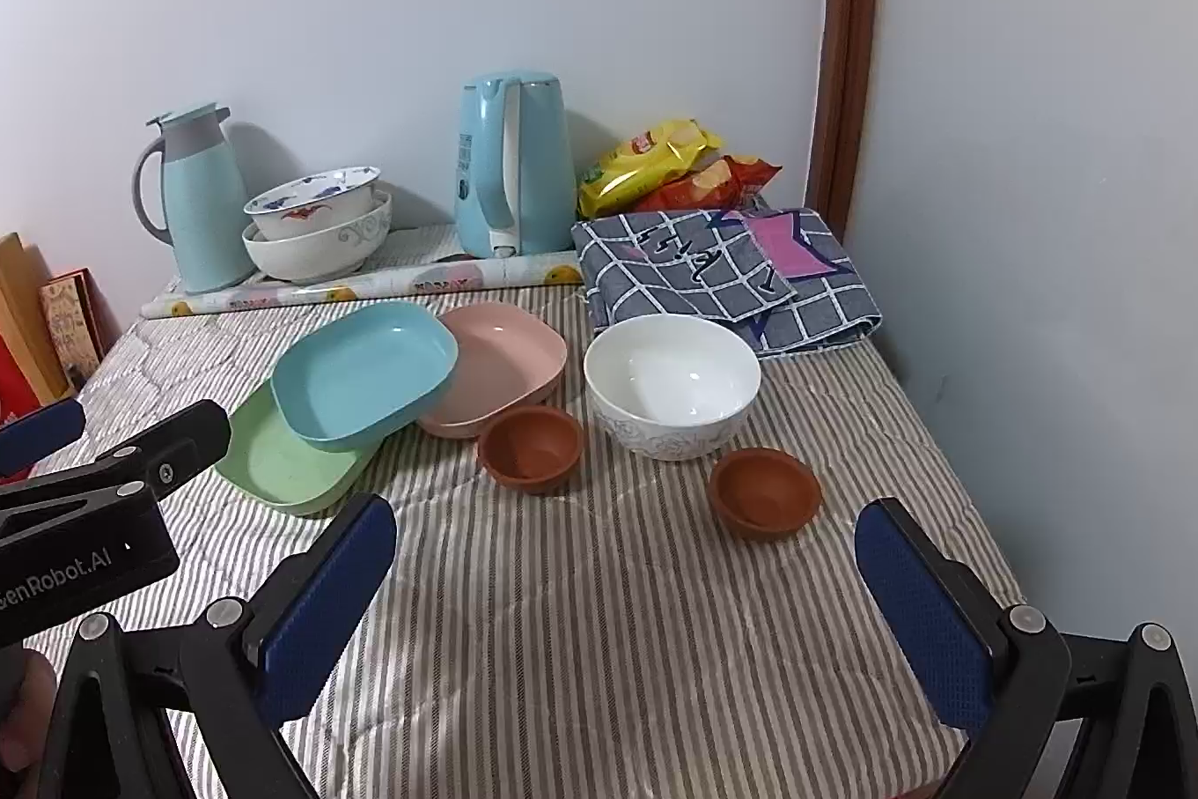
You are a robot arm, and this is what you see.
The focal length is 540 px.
(1) In an upside-down mirrored copy of this picture, flipped only top to bottom, which half holds the part of the green plate at column 290, row 461: right or left?
Solution: Left
(2) Once the photo is flipped left to right, which side of the frame holds the blue plate at column 360, row 384, left or right?
Solution: Right
